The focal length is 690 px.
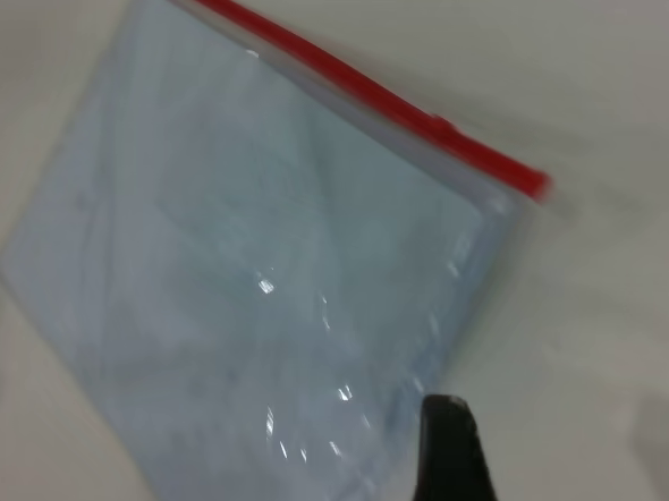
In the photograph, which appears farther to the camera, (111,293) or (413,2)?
(111,293)

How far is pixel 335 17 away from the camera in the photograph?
1.188ft

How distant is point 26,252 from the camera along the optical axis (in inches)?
18.78

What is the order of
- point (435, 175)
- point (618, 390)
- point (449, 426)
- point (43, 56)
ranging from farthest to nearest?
point (43, 56) > point (435, 175) > point (618, 390) > point (449, 426)

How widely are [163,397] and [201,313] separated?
0.167 ft

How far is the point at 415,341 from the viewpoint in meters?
0.30

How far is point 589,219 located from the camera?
0.27m

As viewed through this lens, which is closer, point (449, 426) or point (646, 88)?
point (449, 426)

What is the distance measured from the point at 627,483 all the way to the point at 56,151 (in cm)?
40.6

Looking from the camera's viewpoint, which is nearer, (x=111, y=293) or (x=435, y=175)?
(x=435, y=175)

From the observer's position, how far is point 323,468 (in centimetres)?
31.0

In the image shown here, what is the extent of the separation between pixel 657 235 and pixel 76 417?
0.33 metres

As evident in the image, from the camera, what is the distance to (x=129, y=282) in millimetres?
412

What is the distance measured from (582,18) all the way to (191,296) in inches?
9.28

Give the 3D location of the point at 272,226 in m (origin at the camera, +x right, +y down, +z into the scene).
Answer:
(-0.032, -0.013, 0.357)

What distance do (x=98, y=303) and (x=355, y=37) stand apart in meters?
0.22

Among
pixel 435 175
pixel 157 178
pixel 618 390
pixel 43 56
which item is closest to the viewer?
pixel 618 390

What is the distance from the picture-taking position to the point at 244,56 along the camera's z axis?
15.45 inches

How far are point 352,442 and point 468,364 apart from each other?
6.4 centimetres

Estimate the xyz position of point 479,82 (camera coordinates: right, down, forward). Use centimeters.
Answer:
(6.4, -7.5, 30.9)

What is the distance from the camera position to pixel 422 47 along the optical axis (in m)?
0.33

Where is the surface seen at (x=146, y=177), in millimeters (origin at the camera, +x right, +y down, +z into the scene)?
(-114, -45, 419)

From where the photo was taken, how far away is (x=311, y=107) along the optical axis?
0.36 metres
